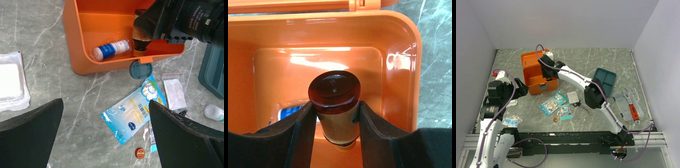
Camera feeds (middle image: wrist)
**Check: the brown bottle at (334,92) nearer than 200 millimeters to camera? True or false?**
True.

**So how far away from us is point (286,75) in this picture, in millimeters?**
Depth: 238 millimeters.

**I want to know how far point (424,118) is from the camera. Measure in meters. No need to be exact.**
0.22 meters, roughly.

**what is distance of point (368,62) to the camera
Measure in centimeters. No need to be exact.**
Maybe 22 centimeters.

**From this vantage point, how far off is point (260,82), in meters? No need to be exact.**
About 0.24 meters.

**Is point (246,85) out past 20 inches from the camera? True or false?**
False.

